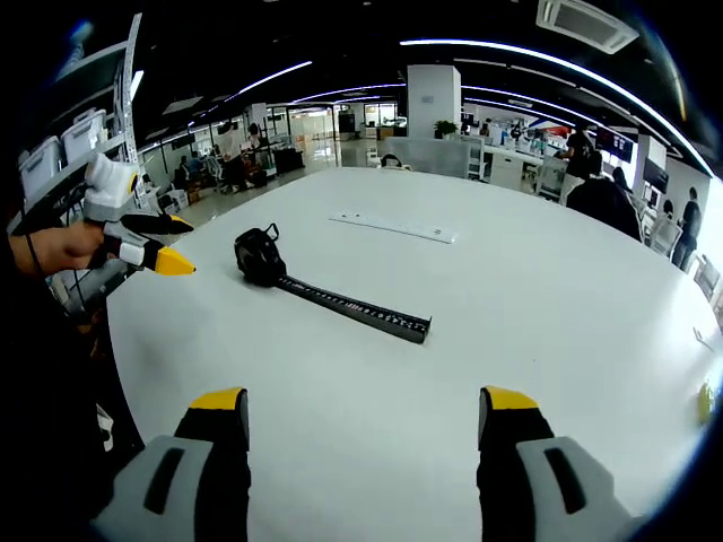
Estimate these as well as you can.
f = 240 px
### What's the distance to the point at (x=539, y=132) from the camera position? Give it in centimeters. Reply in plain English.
The distance between the lens and the point at (x=539, y=132) is 364.7 centimeters.

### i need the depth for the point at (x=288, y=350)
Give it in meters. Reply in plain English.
In camera coordinates, the point at (x=288, y=350) has a depth of 0.265 meters.

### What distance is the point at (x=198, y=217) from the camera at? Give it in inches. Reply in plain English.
The point at (x=198, y=217) lies at roughly 119.9 inches from the camera.

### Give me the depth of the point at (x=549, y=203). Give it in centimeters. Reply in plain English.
Relative to the camera, the point at (x=549, y=203) sits at a depth of 69.1 centimeters.

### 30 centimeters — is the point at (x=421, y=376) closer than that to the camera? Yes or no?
Yes

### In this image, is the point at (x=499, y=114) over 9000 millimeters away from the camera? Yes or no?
No

